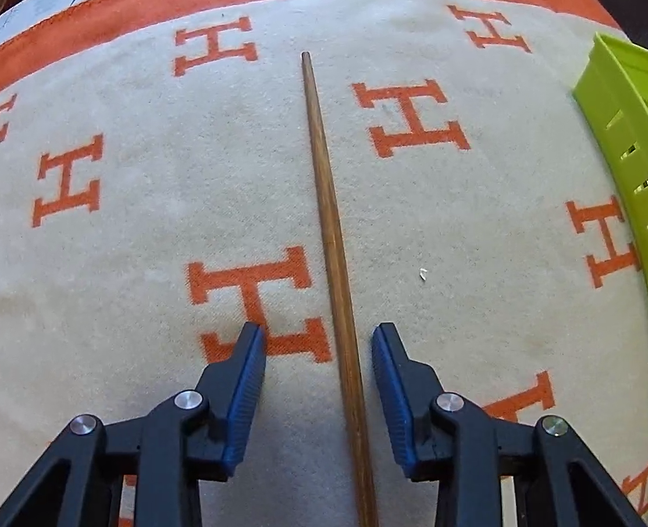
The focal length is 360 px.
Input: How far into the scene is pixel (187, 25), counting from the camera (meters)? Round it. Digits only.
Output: 0.17
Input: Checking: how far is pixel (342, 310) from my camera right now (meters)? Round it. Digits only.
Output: 0.13
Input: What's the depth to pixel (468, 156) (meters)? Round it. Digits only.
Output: 0.15
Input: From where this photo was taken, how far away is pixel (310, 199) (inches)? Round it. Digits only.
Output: 6
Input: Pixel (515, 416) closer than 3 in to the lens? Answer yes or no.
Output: no
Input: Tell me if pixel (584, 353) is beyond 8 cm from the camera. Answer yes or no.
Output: yes
